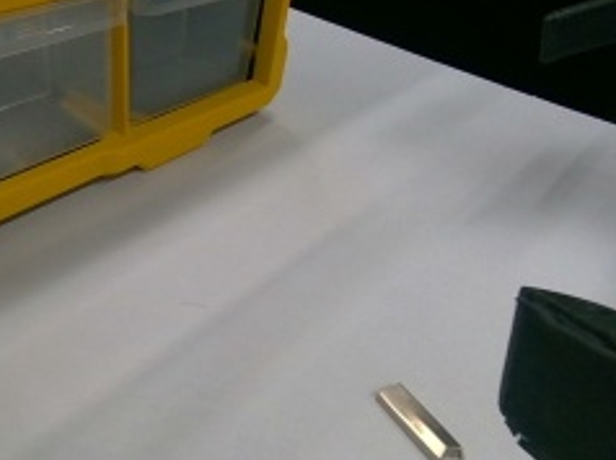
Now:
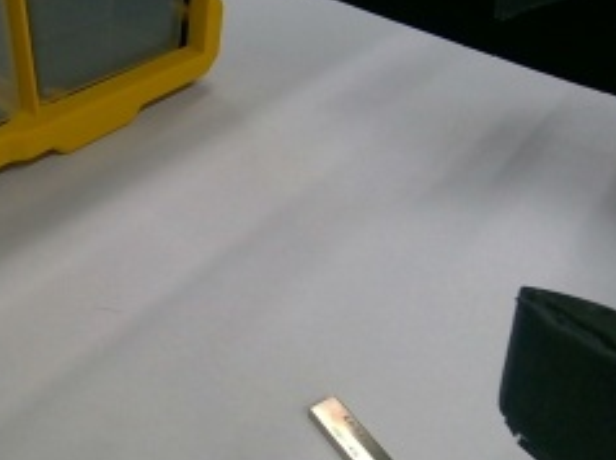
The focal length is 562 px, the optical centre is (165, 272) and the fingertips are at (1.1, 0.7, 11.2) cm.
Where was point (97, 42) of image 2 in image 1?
[177, 74]
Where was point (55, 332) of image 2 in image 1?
[147, 321]
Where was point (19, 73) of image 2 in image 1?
[114, 98]
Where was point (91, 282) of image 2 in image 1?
[177, 281]
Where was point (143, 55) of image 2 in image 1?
[214, 86]
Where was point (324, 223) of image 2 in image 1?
[382, 237]
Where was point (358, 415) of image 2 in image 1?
[421, 399]
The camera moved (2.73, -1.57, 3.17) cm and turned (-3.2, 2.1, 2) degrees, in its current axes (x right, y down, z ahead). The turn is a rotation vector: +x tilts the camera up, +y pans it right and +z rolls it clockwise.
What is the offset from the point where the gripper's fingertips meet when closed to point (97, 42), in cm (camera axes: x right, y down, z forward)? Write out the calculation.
In image 1: (177, 74)
Lens distortion: small
Without the rotation = (177, 74) rotated by (3.2, -2.1, -2) degrees = (149, 38)
Shift in x = 149 − 97 = 52 px
Pixels from centre = 149 − 165 = -16 px
Depth = (focal length × move right − pixels from centre × move ahead) ÷ shift = (562 × 2.73 − (-16) × 3.17) ÷ 52 = (1534.26 − (-50.72)) ÷ 52 = 1584.98 ÷ 52 = 30.5 cm
Right of the camera = (x − centre x) × depth ÷ focal length = (97 − 165) × 30.5 ÷ 562 = -3.7 cm
Down from the camera = (y − centre y) × depth ÷ focal length = (42 − 272) × 30.5 ÷ 562 = -12.5 cm
Offset = (right, down, depth) − fingertips = (-3.7, -12.5, 30.5) − (1.1, 0.7, 11.2) = (-4.8, -13.2, 19.3) cm
Between the fingers? no
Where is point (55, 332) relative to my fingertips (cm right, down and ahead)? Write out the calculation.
In image 1: (147, 321)
Lens distortion: small
Without the rotation = (147, 321) rotated by (3.2, -2.1, -2) degrees = (128, 291)
Shift in x = 128 − 55 = 73 px
Pixels from centre = 128 − 165 = -37 px
Depth = (focal length × move right − pixels from centre × move ahead) ÷ shift = (562 × 2.73 − (-37) × 3.17) ÷ 73 = (1534.26 − (-117.29)) ÷ 73 = 1651.55 ÷ 73 = 22.6 cm
Right of the camera = (x − centre x) × depth ÷ focal length = (55 − 165) × 22.6 ÷ 562 = -4.4 cm
Down from the camera = (y − centre y) × depth ÷ focal length = (332 − 272) × 22.6 ÷ 562 = 2.4 cm
Offset = (right, down, depth) − fingertips = (-4.4, 2.4, 22.6) − (1.1, 0.7, 11.2) = (-5.5, 1.7, 11.4) cm
Between the fingers? no
